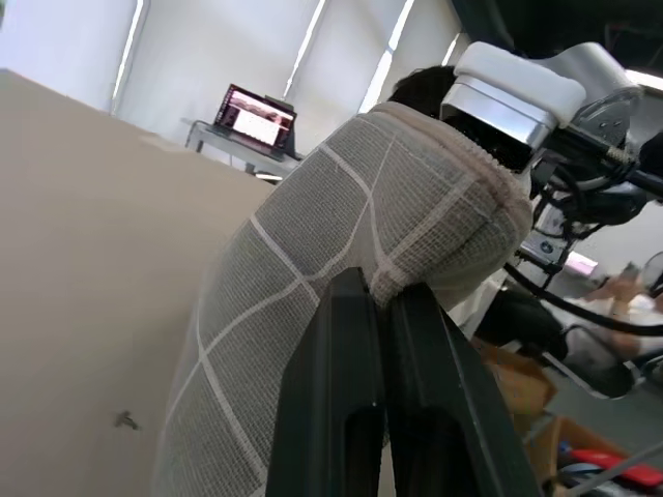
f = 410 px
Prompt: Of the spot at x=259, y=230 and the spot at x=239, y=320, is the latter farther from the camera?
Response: no

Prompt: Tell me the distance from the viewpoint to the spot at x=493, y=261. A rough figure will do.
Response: roughly 8 cm

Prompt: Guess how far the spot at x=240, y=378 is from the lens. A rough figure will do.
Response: roughly 10 cm

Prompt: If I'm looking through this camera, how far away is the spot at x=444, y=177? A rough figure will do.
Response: roughly 8 cm

